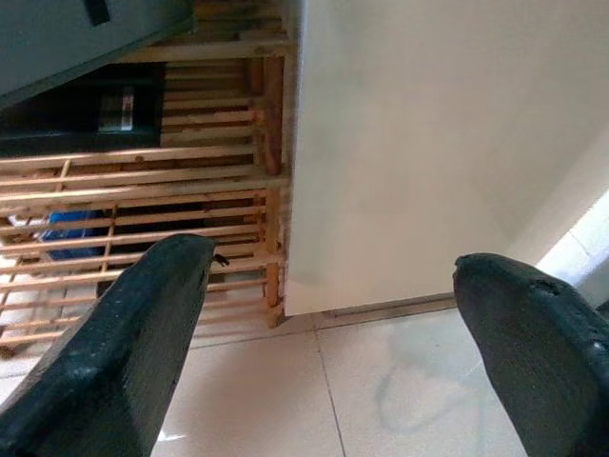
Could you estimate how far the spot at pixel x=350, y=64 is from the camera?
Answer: Approximately 37.6 cm
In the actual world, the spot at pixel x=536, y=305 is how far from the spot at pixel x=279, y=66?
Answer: Approximately 40.7 cm
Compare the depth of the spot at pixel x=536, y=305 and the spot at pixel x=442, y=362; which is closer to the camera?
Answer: The spot at pixel x=536, y=305
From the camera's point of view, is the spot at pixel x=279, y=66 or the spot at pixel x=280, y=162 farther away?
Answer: The spot at pixel x=280, y=162
